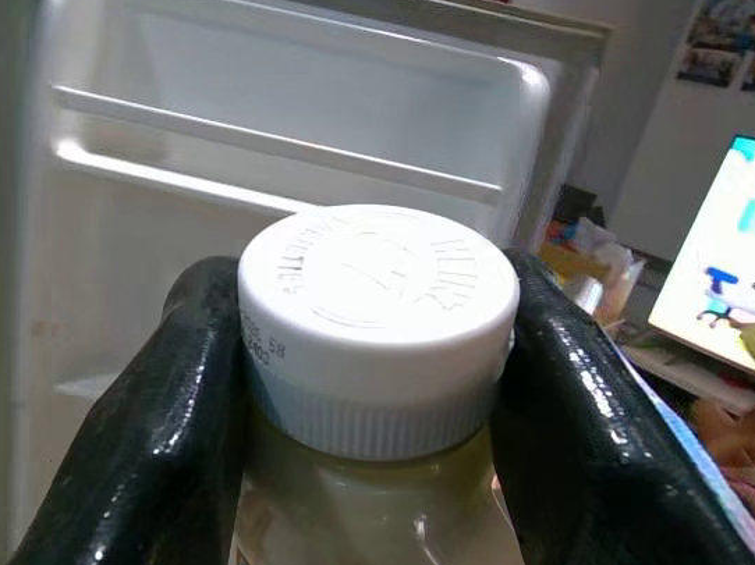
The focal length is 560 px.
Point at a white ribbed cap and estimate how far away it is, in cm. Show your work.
Pixel: (379, 309)
Endpoints: (244, 332), (510, 332)
Apparent size = 510 - 244 = 266 px
Actual size ≈ 3.3 cm
Distance = focal length * actual size / apparent size = 560 * 3.3 / 266 = 6.9 cm
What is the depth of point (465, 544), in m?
0.077
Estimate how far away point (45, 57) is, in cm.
36.8
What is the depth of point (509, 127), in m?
0.377
